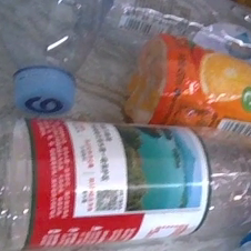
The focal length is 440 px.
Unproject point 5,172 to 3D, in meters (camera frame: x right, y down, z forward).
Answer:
(-0.048, 0.020, 0.192)

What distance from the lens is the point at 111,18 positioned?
28.8cm

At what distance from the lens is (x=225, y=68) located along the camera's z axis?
10.63 inches

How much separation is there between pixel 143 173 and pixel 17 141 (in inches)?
2.31

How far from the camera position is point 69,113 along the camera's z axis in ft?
0.938

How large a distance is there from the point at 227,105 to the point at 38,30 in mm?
117

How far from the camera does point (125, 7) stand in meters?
0.287

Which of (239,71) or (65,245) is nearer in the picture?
(65,245)

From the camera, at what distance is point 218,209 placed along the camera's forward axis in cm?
23.2

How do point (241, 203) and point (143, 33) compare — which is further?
point (143, 33)

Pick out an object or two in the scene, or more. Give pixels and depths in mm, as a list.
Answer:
- red-labelled bottle [113, 183]: 205 mm

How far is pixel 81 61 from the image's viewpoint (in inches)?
10.67

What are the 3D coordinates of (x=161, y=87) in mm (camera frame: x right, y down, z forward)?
(21, -22, 254)

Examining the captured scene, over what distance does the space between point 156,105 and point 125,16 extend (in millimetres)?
68

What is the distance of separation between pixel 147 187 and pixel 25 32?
0.109 m

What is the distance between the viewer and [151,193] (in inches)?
8.34

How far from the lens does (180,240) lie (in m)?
0.272
